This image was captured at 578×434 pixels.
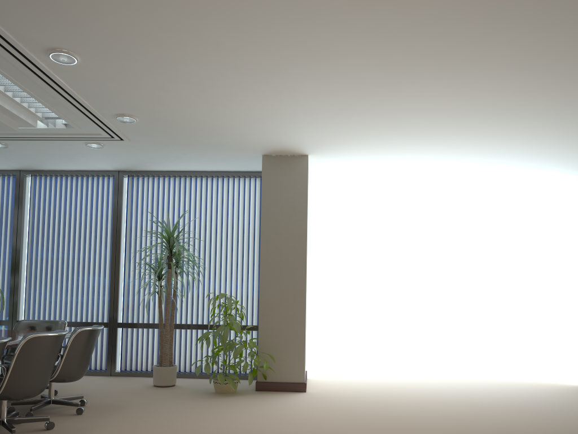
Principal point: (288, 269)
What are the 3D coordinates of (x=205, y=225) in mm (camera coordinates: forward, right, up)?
(7496, -1254, 666)

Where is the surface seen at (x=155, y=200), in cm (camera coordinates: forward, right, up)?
(751, -201, 105)

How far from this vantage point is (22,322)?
610 cm

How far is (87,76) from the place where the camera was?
4.28 meters

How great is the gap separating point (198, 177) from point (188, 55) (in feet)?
12.1

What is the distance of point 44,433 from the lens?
4.18m

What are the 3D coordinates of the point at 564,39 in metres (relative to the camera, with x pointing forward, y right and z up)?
(3.55, 1.96, 1.64)

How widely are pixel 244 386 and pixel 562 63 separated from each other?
16.4 feet

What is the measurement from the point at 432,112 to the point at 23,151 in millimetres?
5167

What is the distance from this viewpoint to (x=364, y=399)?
5.87 m

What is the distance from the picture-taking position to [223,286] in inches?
290

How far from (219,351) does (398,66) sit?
4.06 m

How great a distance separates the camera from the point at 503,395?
247 inches

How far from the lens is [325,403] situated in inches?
222

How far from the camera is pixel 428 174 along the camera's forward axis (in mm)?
7363

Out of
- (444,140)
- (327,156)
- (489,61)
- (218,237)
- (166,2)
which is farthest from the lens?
(218,237)

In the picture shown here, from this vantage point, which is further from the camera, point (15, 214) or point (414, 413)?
point (15, 214)

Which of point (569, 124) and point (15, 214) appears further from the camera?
point (15, 214)

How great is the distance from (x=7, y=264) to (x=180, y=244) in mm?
2932

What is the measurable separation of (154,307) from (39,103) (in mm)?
3330

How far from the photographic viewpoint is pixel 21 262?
7470mm

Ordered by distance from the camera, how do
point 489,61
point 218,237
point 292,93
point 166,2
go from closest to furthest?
point 166,2, point 489,61, point 292,93, point 218,237

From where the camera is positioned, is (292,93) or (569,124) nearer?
(292,93)
